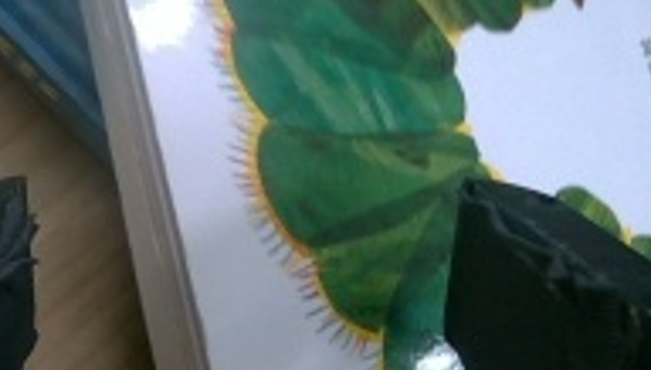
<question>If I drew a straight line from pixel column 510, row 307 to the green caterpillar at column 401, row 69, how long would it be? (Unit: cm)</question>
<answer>I'd say 5.3 centimeters.</answer>
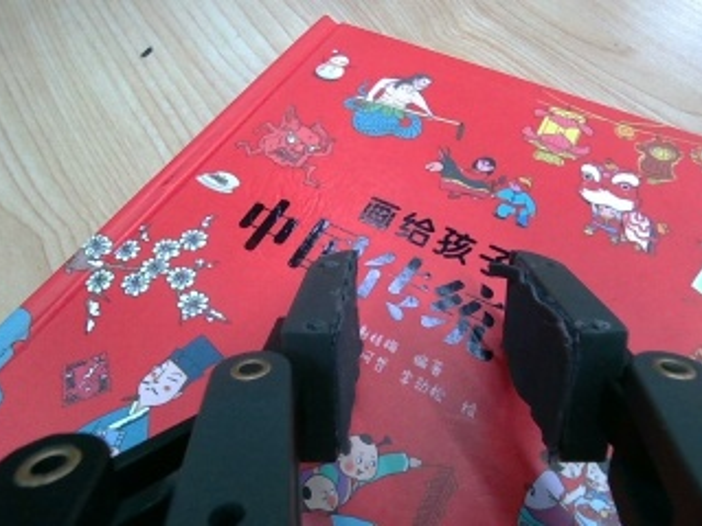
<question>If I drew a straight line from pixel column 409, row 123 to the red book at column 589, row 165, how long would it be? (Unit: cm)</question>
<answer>I'd say 5.5 centimeters.</answer>
